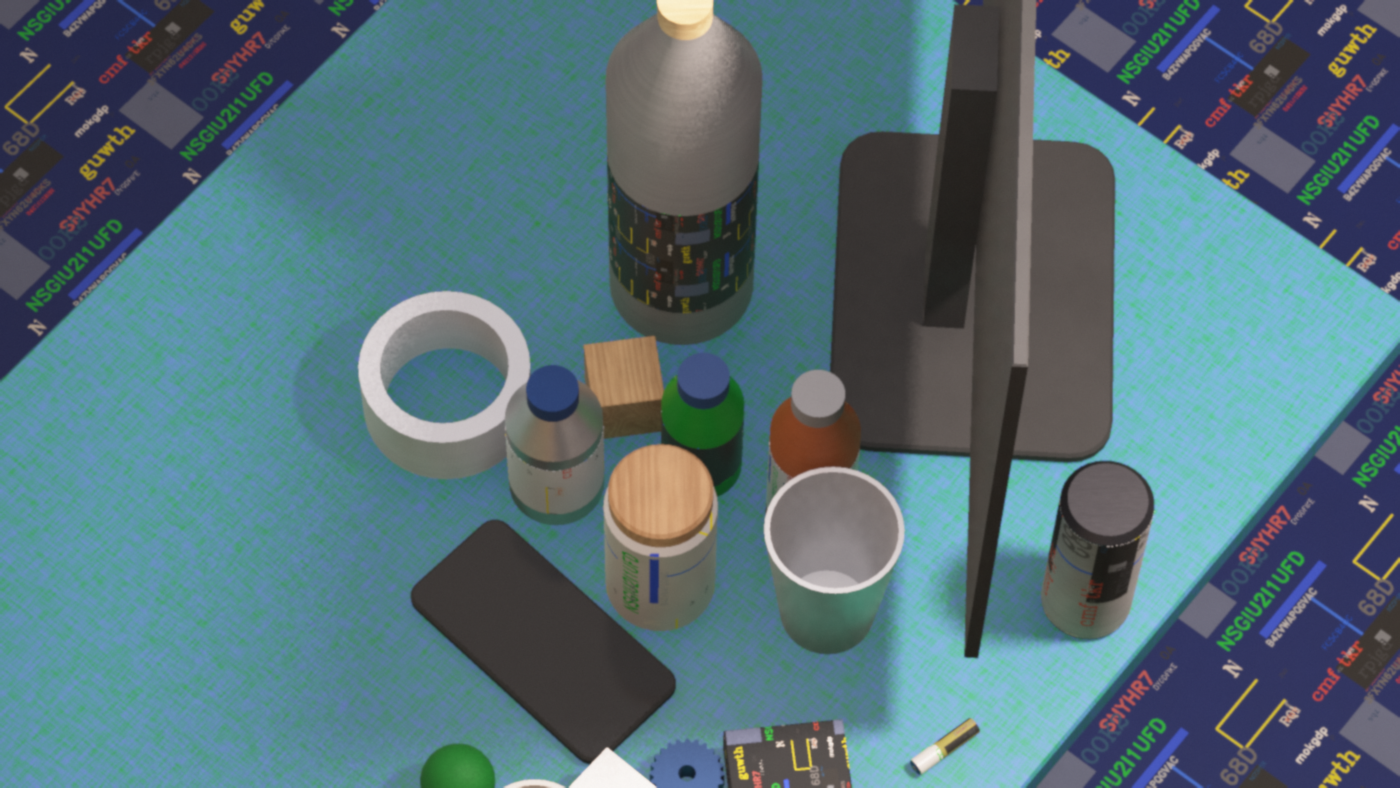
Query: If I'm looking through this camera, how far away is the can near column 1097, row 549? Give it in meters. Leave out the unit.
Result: 2.29
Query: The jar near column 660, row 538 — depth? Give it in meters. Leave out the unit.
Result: 2.29
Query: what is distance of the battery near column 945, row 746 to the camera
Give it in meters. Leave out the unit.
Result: 2.36
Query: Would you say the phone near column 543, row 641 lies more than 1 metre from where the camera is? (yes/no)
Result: Yes
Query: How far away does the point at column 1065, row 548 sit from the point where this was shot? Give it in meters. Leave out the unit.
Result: 2.31
